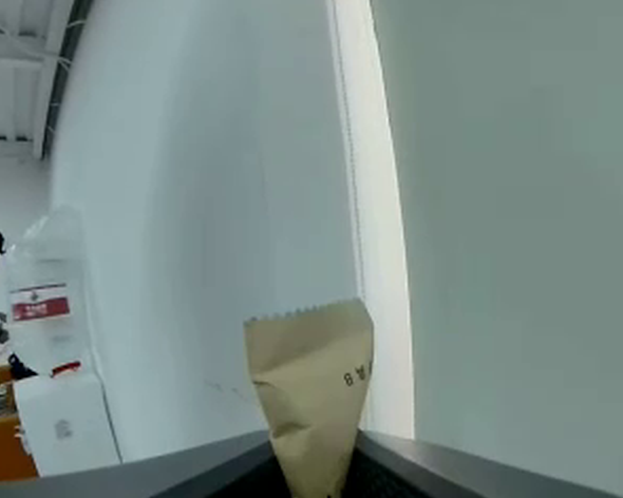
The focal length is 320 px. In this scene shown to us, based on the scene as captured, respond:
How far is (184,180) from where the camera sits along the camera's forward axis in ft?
1.189

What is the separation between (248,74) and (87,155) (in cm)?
91.6

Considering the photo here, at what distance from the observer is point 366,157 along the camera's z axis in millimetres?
351

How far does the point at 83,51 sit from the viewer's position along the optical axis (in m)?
1.267

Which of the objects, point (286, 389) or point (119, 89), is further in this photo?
point (119, 89)

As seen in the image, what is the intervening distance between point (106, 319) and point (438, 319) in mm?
806

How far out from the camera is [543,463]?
0.228 metres

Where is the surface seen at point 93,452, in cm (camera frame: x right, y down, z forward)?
(-74.0, 66.5, 83.3)

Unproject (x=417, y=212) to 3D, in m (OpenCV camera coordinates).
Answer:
(0.113, -0.041, 0.332)

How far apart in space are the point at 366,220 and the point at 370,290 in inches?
2.98

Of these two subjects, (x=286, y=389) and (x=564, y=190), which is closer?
(x=286, y=389)

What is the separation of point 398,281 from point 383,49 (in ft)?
0.932

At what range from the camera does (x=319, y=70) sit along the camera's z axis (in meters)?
0.332

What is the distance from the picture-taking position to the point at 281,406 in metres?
0.077

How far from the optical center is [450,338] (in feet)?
0.997

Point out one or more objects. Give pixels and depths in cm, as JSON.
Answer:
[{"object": "brown paper-wrapped toothbrush", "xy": [311, 404], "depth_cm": 7.8}]

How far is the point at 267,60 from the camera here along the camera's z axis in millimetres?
266

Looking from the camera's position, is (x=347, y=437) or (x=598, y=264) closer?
(x=347, y=437)
